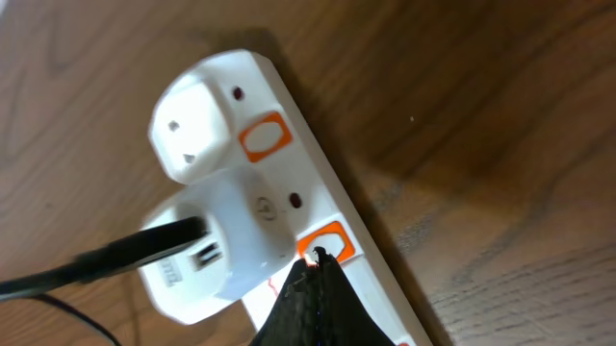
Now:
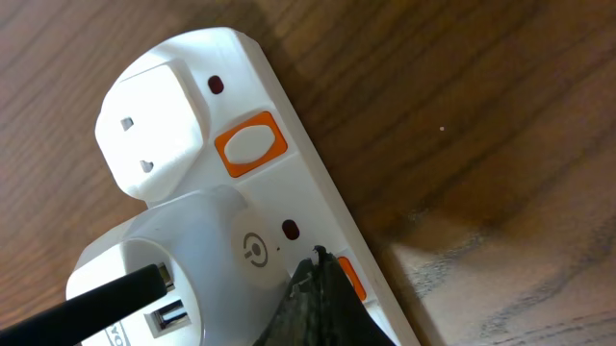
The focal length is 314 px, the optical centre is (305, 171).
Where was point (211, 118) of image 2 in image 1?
[235, 119]
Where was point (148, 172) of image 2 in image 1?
[190, 163]
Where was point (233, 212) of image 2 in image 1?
[250, 182]
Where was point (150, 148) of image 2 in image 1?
[191, 144]
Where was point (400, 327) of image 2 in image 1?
[385, 278]
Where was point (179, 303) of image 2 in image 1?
[213, 246]
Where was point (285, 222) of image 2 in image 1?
[291, 194]
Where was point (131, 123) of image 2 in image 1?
[177, 126]
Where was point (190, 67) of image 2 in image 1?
[218, 81]
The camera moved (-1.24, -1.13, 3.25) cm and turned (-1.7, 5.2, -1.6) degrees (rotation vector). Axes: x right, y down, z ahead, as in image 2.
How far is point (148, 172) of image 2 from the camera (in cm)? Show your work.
In image 1: (190, 163)
Lens distortion: small
Without the rotation = (190, 163) rotated by (1.7, -5.2, 1.6) degrees = (157, 149)
Disparity in y = 149 − 172 = -23 px
Pixels from centre = 149 − 171 = -22 px
Depth = (focal length × move down − pixels from centre × move ahead) ÷ disparity = (314 × (-1.13) − (-22) × 3.25) ÷ (-23) = (-354.82 − (-71.5)) ÷ (-23) = -283.32 ÷ (-23) = 12.3 cm
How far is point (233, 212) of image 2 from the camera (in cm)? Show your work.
In image 1: (250, 182)
Lens distortion: small
Without the rotation = (250, 182) rotated by (1.7, -5.2, 1.6) degrees = (220, 171)
Disparity in y = 171 − 212 = -41 px
Pixels from centre = 171 − 171 = 0 px
Depth = (focal length × move down − pixels from centre × move ahead) ÷ disparity = (314 × (-1.13) − 0 × 3.25) ÷ (-41) = (-354.82 − 0) ÷ (-41) = -354.82 ÷ (-41) = 8.7 cm
